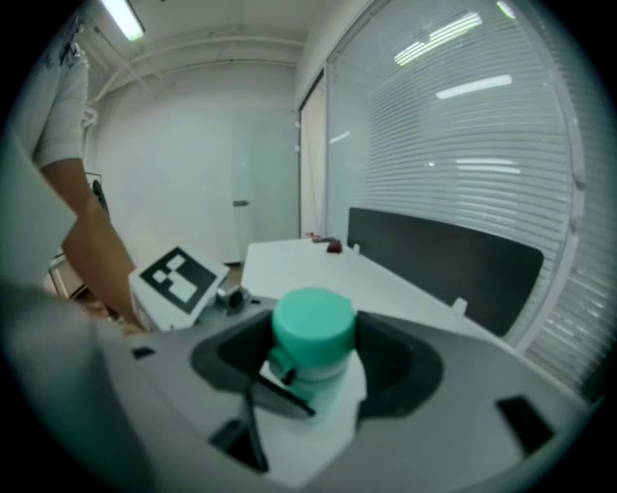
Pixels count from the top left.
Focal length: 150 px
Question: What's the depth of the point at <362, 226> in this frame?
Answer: about 71 centimeters

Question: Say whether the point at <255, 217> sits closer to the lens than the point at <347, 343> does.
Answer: no

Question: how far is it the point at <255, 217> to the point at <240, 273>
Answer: about 89 centimeters

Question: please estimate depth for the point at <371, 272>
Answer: about 59 centimeters

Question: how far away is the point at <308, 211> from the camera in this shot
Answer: about 231 centimeters

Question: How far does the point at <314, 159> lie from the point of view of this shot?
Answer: about 200 centimeters

